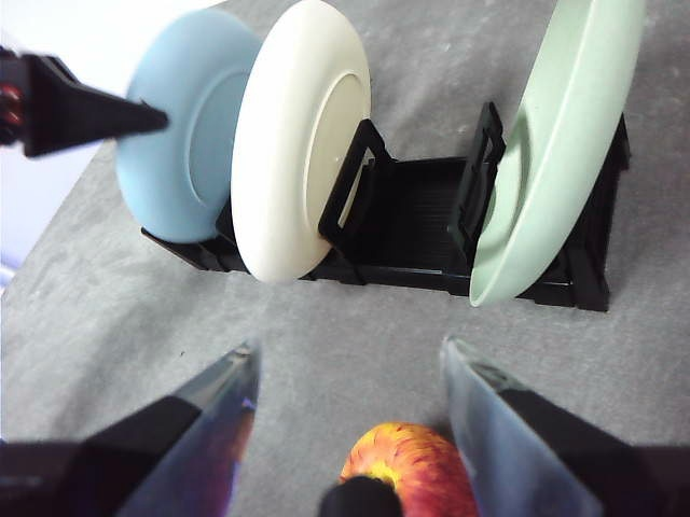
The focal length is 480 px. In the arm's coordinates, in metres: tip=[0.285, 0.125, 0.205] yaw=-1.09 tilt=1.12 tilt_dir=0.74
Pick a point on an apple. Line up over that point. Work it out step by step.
Apple: pixel (415, 464)
Spot straight below the gripper: (516, 504)
Gap right in the image ≈ -0.033 m
Gap up in the image ≈ 0.008 m
Image right, in the arm's axes = (cos(yaw), sin(yaw)) = (cos(-1.09), sin(-1.09)) = (0.462, -0.887)
Image up, in the arm's axes = (-sin(yaw), cos(yaw)) = (0.887, 0.462)
Move = gap right × image right + gap up × image up = -0.033 × (0.462, -0.887) + 0.008 × (0.887, 0.462) = (-0.008, 0.033) m
Target = tip + move = (0.285, 0.125) + (-0.008, 0.033) = (0.277, 0.158) m
Distance to move = √((-0.008)² + 0.033²) = 0.034 m
Lined up before the move (within 0.02 m)? 0.034 ≥ 0.02, so no
